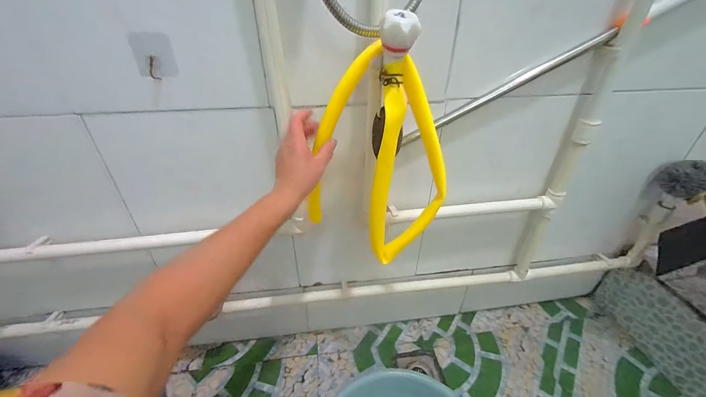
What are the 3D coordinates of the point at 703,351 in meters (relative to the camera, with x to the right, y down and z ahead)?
(0.807, 0.353, 0.692)

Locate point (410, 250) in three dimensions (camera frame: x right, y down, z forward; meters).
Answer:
(0.139, 0.127, 0.728)

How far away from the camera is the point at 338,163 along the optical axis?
569 mm

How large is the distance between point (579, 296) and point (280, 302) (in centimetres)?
93.4

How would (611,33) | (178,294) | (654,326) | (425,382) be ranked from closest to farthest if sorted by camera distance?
(178,294) → (611,33) → (425,382) → (654,326)

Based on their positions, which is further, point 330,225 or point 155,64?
point 330,225

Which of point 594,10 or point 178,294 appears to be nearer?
point 178,294

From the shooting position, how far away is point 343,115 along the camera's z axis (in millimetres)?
523

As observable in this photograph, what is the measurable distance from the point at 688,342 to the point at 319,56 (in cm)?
104.9

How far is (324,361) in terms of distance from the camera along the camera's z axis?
31.09 inches

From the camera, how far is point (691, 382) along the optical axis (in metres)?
0.71

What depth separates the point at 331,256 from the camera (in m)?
0.70

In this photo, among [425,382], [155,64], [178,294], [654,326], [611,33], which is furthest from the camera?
[654,326]

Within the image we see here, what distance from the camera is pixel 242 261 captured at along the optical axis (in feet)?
1.18

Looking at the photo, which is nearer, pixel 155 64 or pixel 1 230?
pixel 155 64

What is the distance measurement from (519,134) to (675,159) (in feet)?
1.38

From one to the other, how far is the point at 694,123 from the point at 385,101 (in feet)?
2.48

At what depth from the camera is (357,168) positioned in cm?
56.6

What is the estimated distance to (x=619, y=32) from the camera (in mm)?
486

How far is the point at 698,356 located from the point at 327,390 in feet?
2.87

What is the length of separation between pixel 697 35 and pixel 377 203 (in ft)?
2.44

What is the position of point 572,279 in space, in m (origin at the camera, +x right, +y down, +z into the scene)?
(0.676, 0.251, 0.926)

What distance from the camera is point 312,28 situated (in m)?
0.44
